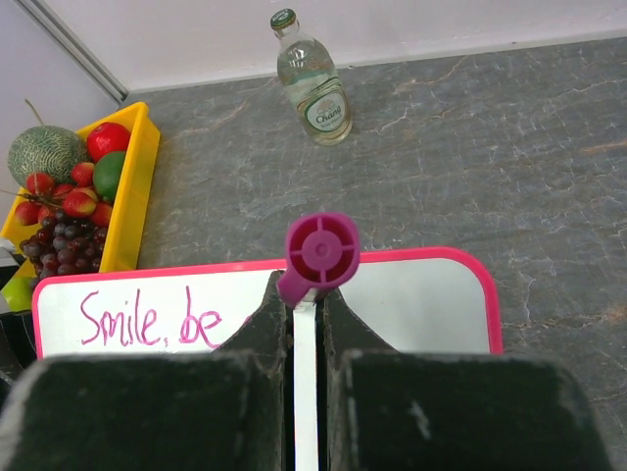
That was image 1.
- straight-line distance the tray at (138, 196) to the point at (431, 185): 41.5 cm
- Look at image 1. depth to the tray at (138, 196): 56.6 cm
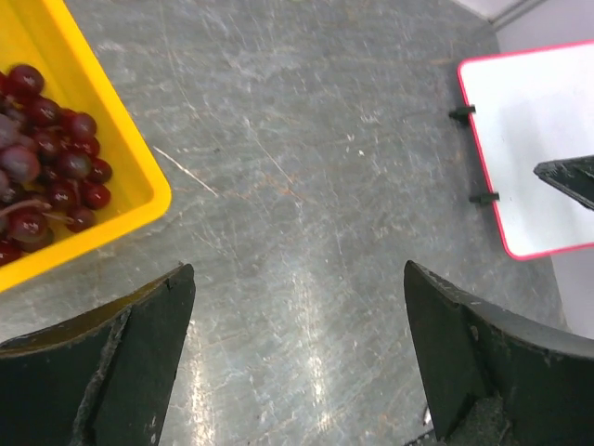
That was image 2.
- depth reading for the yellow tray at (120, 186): 28.6 cm
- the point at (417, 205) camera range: 51.2 cm
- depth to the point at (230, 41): 38.7 cm
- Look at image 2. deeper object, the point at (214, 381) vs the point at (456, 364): The point at (214, 381)
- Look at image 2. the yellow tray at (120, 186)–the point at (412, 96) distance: 45.0 cm
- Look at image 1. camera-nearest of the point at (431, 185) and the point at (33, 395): The point at (33, 395)
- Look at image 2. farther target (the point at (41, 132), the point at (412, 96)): The point at (412, 96)
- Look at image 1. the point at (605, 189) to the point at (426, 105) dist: 22.1 cm
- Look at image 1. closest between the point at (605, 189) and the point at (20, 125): The point at (605, 189)
